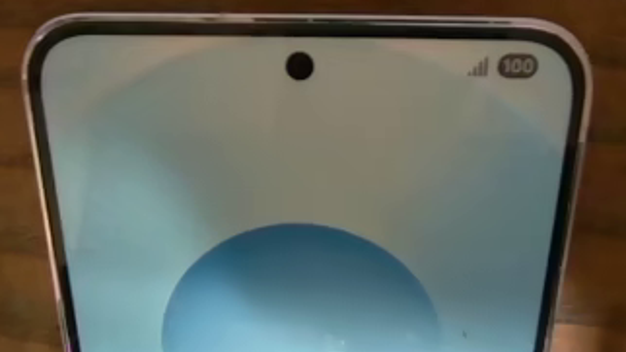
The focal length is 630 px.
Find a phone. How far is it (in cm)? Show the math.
Location: (308, 168)
Edges: (57, 295), (556, 295)
Size in the image = 556 − 57 = 499 px
True size ≈ 7.0 cm
Distance from the camera = focal length × true size / size in the image = 630 × 7.0 / 499 = 8.8 cm
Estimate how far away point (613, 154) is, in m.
0.088
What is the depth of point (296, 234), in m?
0.084
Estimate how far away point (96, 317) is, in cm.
9.1
